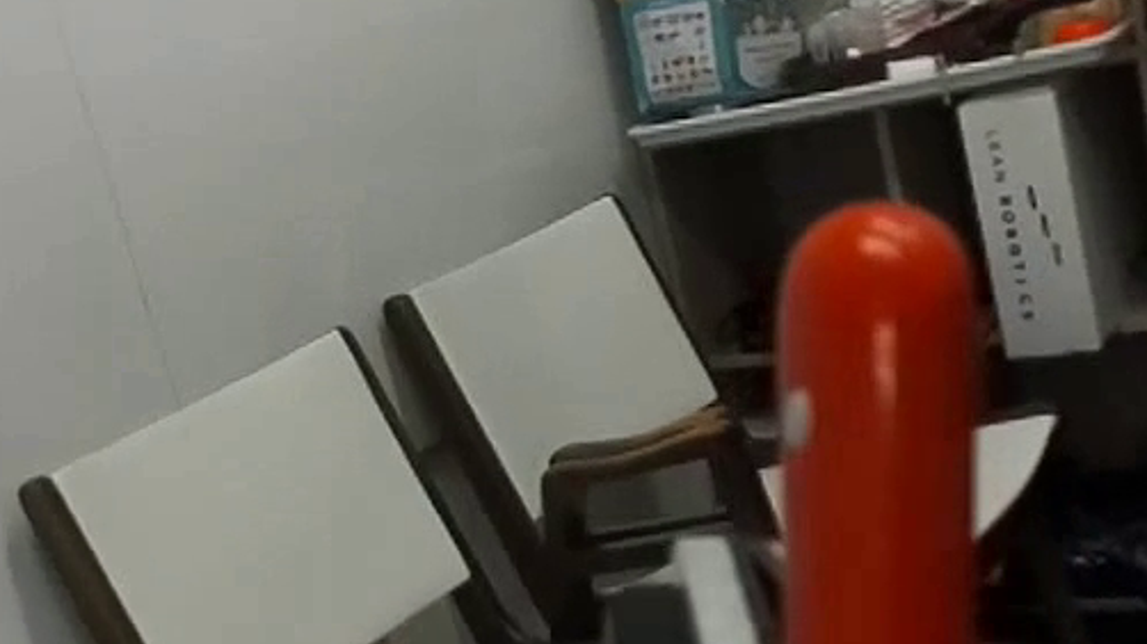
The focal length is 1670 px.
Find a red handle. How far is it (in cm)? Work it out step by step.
Pixel: (871, 325)
Edges: (787, 614), (972, 614)
Span in the image = 972 − 787 = 185 px
Actual span ≈ 1.3 cm
Distance = focal length × actual span ÷ span in the image = 1670 × 1.3 ÷ 185 = 11.7 cm
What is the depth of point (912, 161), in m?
2.386
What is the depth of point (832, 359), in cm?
11.7
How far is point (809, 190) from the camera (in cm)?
282.6
